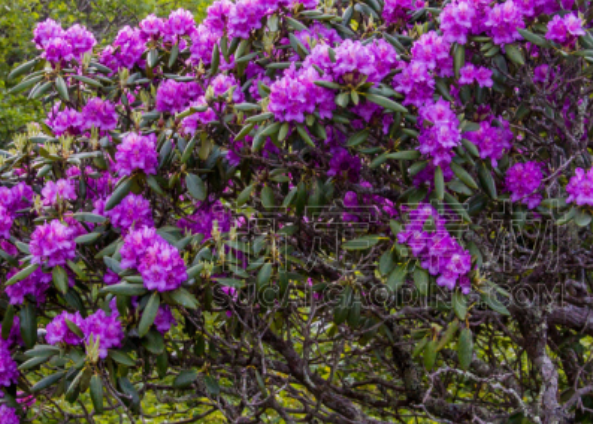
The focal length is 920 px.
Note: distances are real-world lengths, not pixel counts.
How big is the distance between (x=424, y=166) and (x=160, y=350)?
2.37ft

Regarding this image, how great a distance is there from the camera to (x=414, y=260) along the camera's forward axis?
209cm

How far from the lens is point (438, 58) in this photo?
2.13 metres

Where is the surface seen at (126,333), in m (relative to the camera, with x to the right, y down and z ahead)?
(-0.38, 0.27, 2.09)

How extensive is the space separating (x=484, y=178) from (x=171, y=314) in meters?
0.79

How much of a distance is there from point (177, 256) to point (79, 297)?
1.24ft

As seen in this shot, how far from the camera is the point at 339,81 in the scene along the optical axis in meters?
2.09

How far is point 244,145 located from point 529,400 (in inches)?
47.1

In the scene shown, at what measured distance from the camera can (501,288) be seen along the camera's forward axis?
2159mm

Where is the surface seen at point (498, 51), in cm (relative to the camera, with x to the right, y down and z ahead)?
(47, -38, 213)

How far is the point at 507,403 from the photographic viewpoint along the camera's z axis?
2.91 metres

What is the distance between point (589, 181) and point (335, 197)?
64 centimetres

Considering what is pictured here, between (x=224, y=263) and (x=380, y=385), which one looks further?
(x=380, y=385)

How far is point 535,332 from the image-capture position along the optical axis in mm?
2440

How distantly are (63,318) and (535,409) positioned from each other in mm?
1250

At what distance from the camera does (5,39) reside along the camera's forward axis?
7.12 m

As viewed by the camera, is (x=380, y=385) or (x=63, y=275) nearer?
(x=63, y=275)

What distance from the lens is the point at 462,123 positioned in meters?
2.13

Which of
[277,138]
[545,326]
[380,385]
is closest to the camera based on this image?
[277,138]

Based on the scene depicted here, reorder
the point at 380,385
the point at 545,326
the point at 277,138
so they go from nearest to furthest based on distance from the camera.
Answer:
the point at 277,138 → the point at 545,326 → the point at 380,385

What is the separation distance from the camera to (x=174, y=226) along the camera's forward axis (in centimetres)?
234

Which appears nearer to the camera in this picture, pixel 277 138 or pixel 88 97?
pixel 277 138

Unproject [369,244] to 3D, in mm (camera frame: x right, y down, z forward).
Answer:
(170, 75, 2117)
